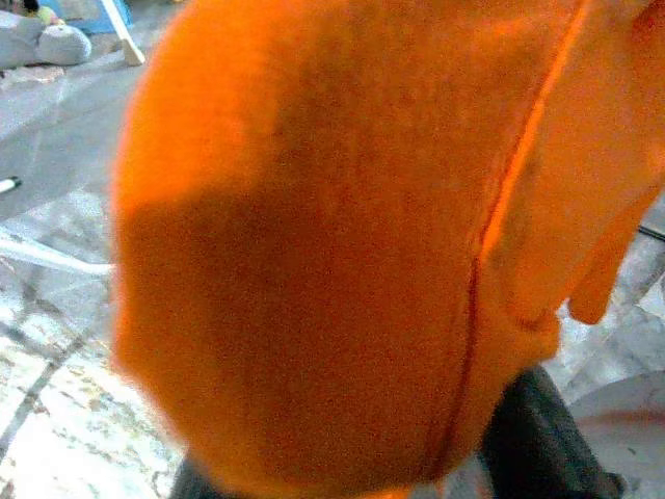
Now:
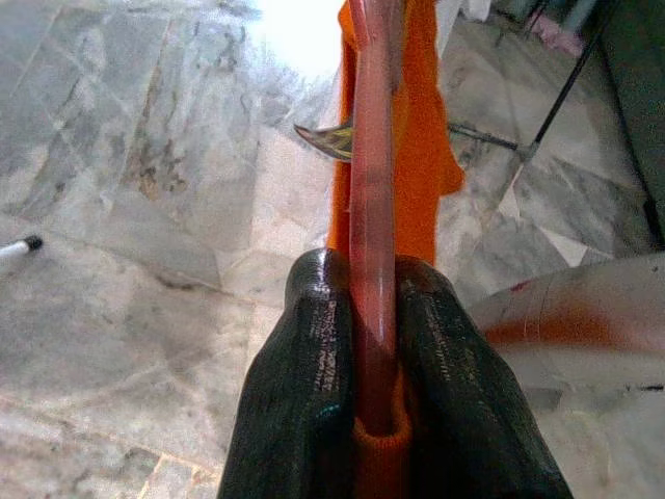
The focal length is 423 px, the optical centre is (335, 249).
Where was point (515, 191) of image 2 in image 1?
[662, 288]
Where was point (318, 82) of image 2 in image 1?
hidden
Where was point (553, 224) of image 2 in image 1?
out of view
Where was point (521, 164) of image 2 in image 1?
out of view
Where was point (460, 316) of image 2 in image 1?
on the gripper
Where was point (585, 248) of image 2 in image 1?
out of view
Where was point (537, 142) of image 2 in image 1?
out of view
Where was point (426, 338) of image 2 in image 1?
on the gripper
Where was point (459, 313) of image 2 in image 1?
on the gripper
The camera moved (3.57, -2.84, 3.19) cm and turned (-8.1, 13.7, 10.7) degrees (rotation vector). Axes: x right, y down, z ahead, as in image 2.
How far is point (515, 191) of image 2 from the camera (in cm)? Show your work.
Match in image 1: (662, 288)
Lens distortion: small
Without the rotation = (662, 288) rotated by (8.1, -13.7, -10.7) degrees = (521, 182)
Shift in y = 182 - 191 = -9 px, too small to triangulate
Estimated depth ≈ 115.0 cm
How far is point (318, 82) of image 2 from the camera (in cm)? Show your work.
Match in image 1: hidden, so can't triangulate
Estimated depth ≈ 122.3 cm
